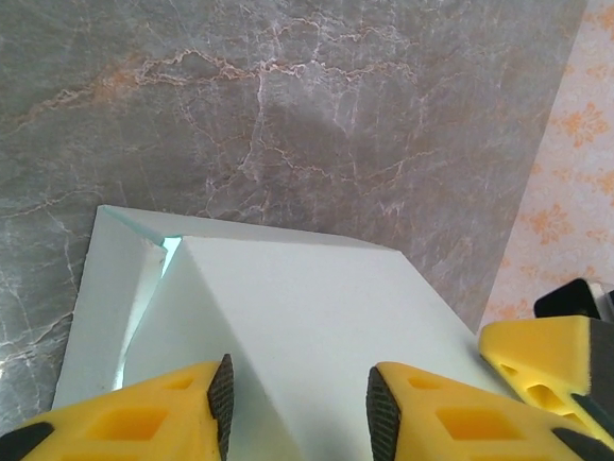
1. Depth estimate for the surface at <583, 392>, please.
5.8 inches.
2. Depth estimate for the surface at <187, 204>, please.
6.4 inches.
3. Depth estimate for the surface at <31, 380>, please.
5.3 inches.
4. Depth estimate for the surface at <98, 231>, please.
5.3 inches.
5. Depth estimate for the surface at <477, 395>, please.
2.9 inches.
